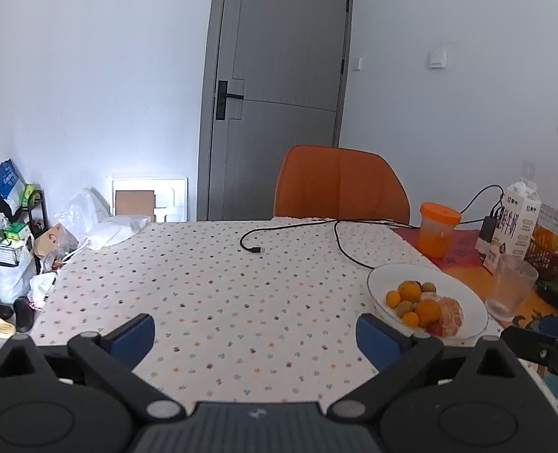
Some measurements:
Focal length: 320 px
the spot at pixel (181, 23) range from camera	1.50 m
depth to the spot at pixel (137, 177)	1.75 m
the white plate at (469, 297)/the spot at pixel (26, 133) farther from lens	the spot at pixel (26, 133)
